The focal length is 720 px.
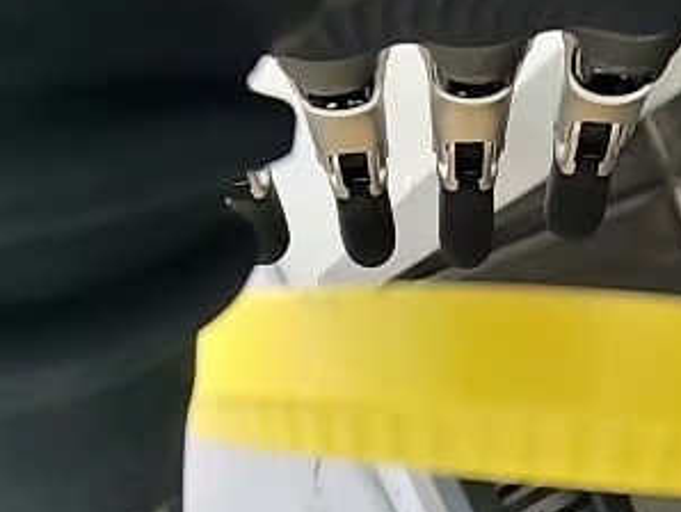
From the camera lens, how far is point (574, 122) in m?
0.135

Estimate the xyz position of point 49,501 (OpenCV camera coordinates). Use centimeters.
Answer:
(-2.6, 2.2, 6.7)

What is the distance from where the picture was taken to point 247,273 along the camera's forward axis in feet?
0.237

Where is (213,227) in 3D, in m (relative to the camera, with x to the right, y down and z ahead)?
(-0.011, -0.002, 0.069)

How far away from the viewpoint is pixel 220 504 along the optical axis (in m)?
0.468

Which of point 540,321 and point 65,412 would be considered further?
point 540,321

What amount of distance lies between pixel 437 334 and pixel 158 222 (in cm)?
8.5

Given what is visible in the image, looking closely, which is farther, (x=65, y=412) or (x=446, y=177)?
(x=446, y=177)

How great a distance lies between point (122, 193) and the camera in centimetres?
5.8

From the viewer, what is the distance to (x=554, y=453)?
132mm

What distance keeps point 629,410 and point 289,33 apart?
0.093 meters

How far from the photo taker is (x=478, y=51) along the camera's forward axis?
0.377ft

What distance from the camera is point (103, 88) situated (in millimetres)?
55

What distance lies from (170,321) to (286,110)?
0.023 m

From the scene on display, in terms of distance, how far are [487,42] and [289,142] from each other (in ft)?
0.126

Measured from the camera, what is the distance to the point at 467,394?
0.444 feet
